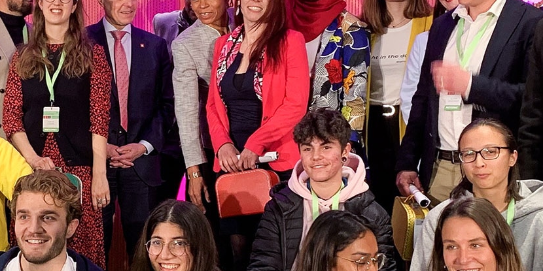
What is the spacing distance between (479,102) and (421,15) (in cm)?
89

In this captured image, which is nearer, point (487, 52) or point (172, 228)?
point (172, 228)

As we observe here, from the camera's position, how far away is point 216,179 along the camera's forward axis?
15.2 ft

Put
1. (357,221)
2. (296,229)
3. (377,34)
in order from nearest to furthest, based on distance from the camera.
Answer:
(357,221), (296,229), (377,34)

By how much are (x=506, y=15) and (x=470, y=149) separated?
2.31 ft

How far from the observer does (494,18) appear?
4.11 metres

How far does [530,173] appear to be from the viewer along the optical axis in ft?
12.8

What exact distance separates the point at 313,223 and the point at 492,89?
99 cm

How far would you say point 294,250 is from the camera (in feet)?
13.1

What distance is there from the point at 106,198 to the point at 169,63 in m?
0.82

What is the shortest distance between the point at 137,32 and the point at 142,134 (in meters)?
0.49

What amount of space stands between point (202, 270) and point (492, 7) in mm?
1530

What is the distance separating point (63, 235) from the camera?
3.48 m

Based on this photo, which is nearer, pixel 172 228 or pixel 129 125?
pixel 172 228

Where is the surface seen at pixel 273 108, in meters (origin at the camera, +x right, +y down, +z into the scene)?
(0.01, -0.11, 4.50)

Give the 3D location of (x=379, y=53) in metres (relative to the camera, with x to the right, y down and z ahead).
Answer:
(0.47, -0.36, 4.81)

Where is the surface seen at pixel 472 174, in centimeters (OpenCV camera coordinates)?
(67, 13, 366)

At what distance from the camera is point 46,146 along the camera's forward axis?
4.60 m

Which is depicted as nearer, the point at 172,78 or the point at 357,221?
the point at 357,221

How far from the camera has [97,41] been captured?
504cm

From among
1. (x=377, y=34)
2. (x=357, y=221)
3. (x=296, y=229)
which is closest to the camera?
(x=357, y=221)

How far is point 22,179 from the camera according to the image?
3554 millimetres

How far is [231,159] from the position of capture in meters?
4.49
